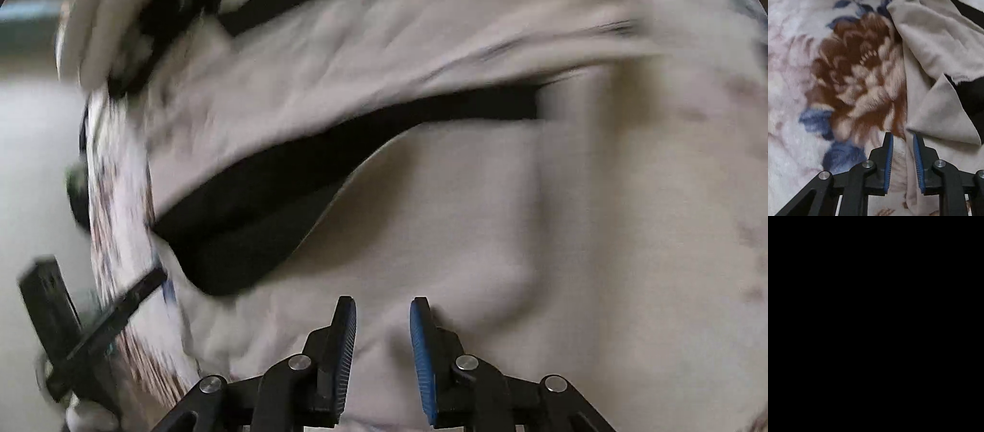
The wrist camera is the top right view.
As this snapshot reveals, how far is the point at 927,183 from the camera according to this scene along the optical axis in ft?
0.215

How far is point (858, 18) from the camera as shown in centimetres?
14.9

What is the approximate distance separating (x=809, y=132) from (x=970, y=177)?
138 millimetres

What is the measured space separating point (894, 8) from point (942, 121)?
132mm

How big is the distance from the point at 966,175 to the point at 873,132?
0.091 m

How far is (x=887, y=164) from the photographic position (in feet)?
0.271

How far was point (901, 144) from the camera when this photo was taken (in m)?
0.138

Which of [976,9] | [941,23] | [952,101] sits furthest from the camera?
[976,9]

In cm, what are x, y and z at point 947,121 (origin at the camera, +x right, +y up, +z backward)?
(6.7, -1.4, -12.1)

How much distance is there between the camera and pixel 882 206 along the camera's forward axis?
130 millimetres

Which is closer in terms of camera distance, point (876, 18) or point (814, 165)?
point (814, 165)

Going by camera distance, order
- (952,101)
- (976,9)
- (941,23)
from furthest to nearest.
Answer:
1. (976,9)
2. (941,23)
3. (952,101)

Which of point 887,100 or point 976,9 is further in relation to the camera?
point 976,9

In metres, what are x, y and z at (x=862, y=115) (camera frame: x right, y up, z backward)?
(-0.013, -0.007, -0.137)

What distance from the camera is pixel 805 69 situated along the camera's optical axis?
136mm

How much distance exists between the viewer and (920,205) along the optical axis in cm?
12.0

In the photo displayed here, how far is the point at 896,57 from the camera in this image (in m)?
0.147

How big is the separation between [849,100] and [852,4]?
129 millimetres

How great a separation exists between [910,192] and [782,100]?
16.6 centimetres

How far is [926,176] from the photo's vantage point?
70mm

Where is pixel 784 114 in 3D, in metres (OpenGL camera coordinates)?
(-0.097, -0.009, -0.129)

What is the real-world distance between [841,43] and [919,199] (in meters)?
0.185
